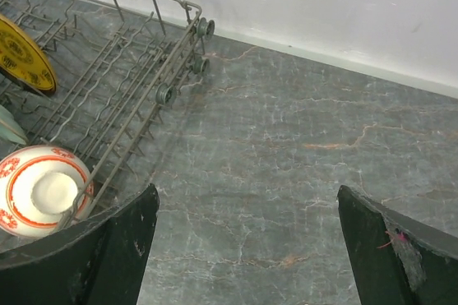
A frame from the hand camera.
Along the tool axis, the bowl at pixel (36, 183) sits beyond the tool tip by 120 mm.
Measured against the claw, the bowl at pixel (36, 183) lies left.
